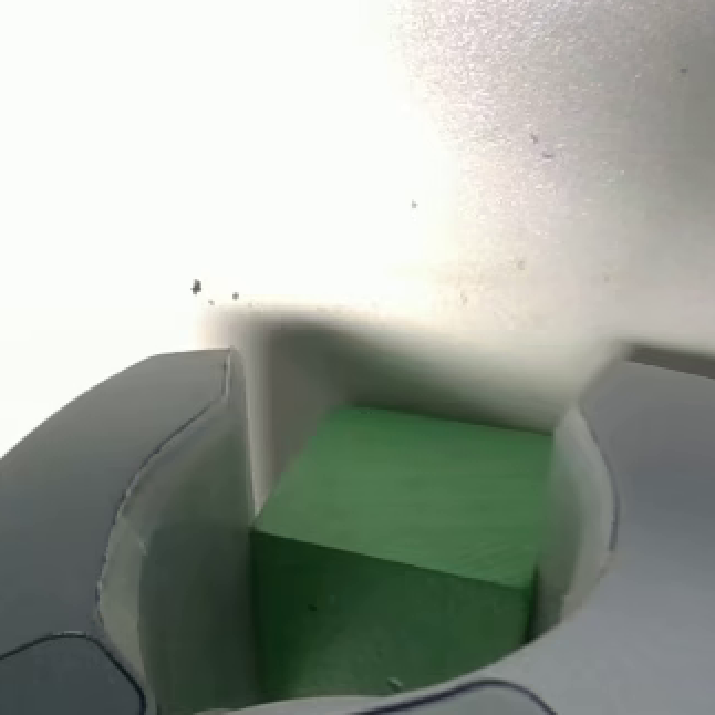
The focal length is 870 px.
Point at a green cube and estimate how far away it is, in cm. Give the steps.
Pixel: (395, 536)
Opposite edges: (253, 547), (533, 575)
Size in the image = √((533 − 253)² + (575 − 547)²) = 281 px
True size ≈ 3.8 cm
Depth = focal length × true size / size in the image = 870 × 3.8 / 281 = 11.8 cm
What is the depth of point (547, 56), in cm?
11.6
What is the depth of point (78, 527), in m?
0.085
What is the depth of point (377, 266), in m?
0.141
